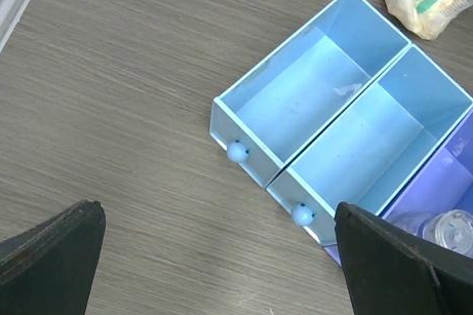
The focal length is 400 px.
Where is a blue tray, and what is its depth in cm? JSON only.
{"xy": [280, 106], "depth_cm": 38.8}
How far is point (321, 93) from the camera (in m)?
0.40
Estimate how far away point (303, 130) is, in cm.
38.5
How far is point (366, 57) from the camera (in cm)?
39.5
